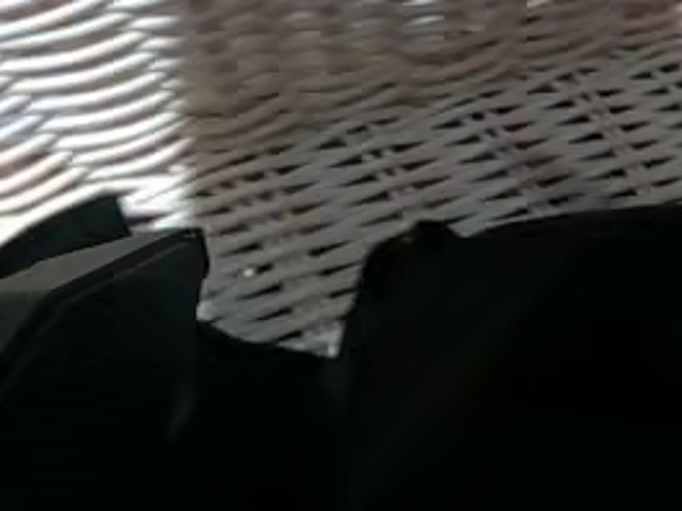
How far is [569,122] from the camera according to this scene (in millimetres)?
219

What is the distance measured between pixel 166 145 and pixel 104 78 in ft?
0.073

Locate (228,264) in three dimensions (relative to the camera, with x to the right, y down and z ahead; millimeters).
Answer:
(-21, 2, 204)

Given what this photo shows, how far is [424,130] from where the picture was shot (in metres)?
0.218

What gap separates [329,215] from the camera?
0.685 ft

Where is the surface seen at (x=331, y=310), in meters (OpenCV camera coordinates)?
(-0.001, 0.011, 0.201)

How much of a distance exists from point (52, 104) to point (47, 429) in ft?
0.392

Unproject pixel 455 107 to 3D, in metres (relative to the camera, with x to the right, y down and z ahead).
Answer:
(0.025, -0.033, 0.221)

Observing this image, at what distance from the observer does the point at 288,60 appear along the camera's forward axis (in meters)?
0.201

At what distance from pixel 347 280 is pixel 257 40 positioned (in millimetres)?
50

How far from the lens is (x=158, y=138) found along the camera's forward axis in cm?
20.7

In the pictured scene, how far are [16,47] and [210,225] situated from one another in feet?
0.165

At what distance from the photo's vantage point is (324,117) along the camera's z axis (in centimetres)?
21.6

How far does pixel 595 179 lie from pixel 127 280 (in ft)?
0.451

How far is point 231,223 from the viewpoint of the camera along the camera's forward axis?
0.209 meters

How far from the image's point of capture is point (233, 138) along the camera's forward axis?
0.213 metres

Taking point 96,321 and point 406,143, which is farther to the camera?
point 406,143

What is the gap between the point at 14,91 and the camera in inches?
7.45

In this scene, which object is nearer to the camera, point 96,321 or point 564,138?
point 96,321

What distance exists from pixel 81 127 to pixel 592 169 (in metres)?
0.103
